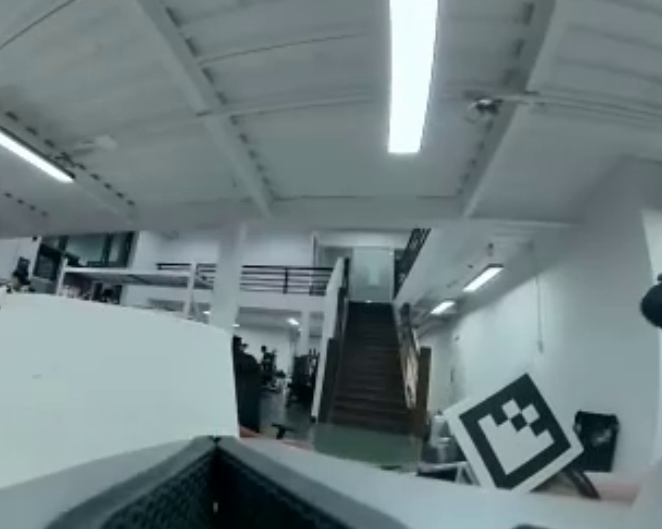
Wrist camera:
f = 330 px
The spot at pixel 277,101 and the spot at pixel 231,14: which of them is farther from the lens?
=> The spot at pixel 277,101
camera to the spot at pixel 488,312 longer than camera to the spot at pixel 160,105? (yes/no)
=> Yes
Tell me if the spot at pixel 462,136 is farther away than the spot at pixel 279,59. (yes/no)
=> Yes
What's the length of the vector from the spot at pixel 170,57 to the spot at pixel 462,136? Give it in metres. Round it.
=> 2.2 m
